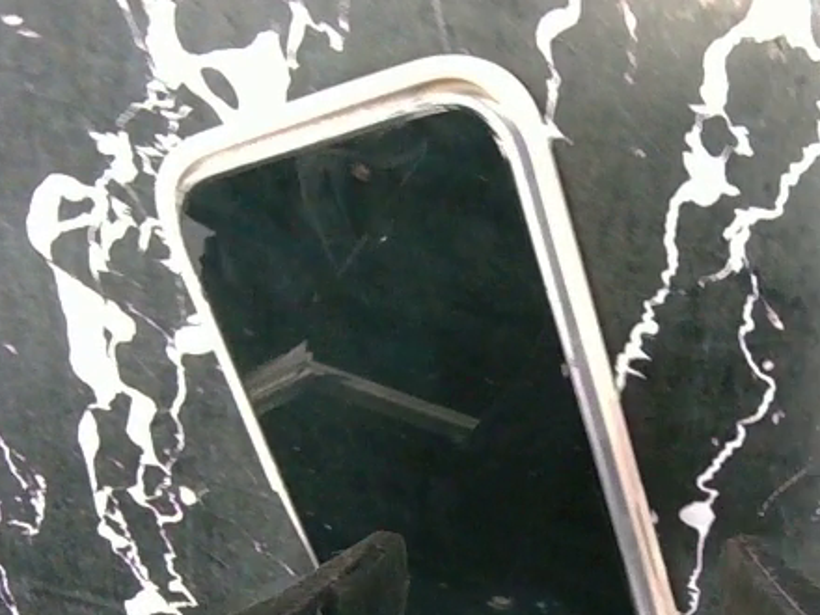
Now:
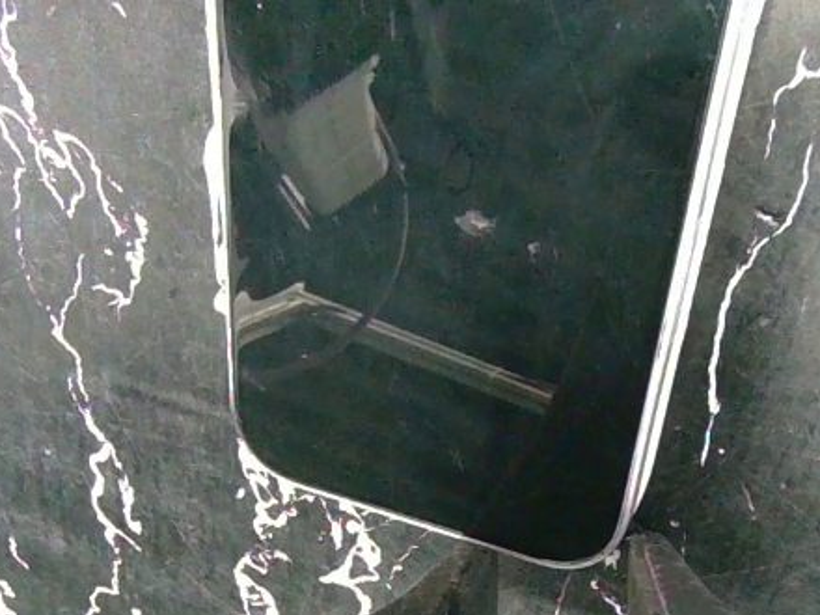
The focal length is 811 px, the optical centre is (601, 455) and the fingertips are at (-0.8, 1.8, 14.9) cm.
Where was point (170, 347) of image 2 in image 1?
[70, 561]
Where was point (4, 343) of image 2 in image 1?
out of view
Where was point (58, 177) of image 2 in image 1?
out of view
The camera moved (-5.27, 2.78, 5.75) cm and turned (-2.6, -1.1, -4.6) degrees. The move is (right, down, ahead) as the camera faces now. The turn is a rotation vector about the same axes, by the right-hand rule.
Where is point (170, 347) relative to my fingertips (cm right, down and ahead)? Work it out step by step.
Match in image 1: (70, 561)
Lens distortion: small
Without the rotation = (70, 561) rotated by (2.6, 1.1, 4.6) degrees = (89, 481)
Parallax in y = 481 - 347 = 134 px
Pixels from centre = 481 - 455 = 26 px
Depth = (focal length * move down - pixels from centre * move ahead) / parallax = (811 * 2.78 - 26 * 5.75) / 134 = (2254.58 - 149.5) / 134 = 2105.08 / 134 = 15.7 cm
Right of the camera = (x - centre x) * depth / focal length = (170 - 601) * 15.7 / 811 = -8.3 cm
Down from the camera = (y - centre y) * depth / focal length = (347 - 455) * 15.7 / 811 = -2.1 cm
Offset = (right, down, depth) - fingertips = (-8.3, -2.1, 15.7) - (-0.8, 1.8, 14.9) = (-7.5, -3.9, 0.8) cm
Would closing now pinch that exact spot? no
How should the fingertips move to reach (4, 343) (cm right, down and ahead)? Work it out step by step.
Match in image 1: out of view, so can't triangulate
Estimated depth: about 16.6 cm
Right of the camera: about -12.4 cm
Down from the camera: about -2.3 cm
Offset = (right, down, depth) - fingertips = (-12.4, -2.3, 16.6) - (-0.8, 1.8, 14.9) = (-11.6, -4.1, 1.7) cm
Would closing now pinch that exact spot? no
